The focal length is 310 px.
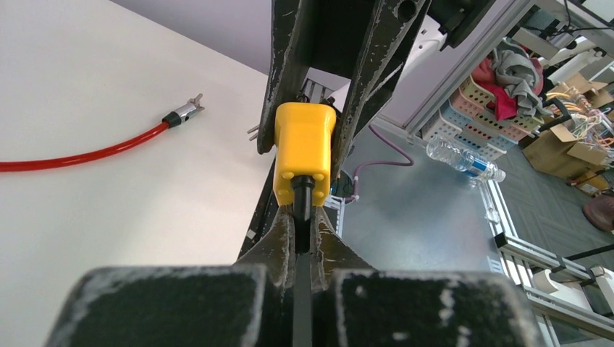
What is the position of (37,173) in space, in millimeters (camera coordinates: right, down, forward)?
(-343, -1, 388)

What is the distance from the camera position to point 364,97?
0.143 metres

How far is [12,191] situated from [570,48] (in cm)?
112.5

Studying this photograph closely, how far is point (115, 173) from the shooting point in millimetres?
429

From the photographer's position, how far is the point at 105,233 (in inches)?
14.82

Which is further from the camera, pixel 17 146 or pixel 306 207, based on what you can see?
pixel 17 146

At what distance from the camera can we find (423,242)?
1.935ft

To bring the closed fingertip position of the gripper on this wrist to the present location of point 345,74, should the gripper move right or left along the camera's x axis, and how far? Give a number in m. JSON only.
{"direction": "right", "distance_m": 0.025}

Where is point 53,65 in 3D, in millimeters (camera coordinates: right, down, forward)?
(-416, -177, 501)

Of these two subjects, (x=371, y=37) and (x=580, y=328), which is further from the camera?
(x=580, y=328)

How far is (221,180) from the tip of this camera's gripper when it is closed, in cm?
37.1

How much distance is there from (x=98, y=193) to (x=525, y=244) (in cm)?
81.5

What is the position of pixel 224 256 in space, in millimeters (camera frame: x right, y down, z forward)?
(-115, 112, 419)

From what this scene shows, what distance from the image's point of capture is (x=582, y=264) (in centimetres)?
212.0

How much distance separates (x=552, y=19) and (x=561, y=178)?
3.160 metres

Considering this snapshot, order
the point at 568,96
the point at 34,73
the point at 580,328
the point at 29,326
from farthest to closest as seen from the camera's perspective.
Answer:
the point at 568,96, the point at 580,328, the point at 34,73, the point at 29,326

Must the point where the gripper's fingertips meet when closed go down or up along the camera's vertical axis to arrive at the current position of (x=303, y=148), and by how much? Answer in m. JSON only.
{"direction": "up", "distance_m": 0.028}

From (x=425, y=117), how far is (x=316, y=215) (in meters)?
0.740

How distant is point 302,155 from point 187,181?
1.263 ft

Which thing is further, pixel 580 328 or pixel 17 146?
pixel 580 328

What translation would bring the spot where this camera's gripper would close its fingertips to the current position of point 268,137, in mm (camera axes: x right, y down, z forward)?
(-17, -35, 2)

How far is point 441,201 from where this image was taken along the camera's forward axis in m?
0.698

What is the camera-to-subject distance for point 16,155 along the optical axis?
1.281 feet

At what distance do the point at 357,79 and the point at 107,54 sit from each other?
1.972 feet

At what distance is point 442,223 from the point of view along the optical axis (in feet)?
2.133

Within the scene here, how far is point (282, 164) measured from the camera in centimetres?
12.7

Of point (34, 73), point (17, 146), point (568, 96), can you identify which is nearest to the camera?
point (17, 146)
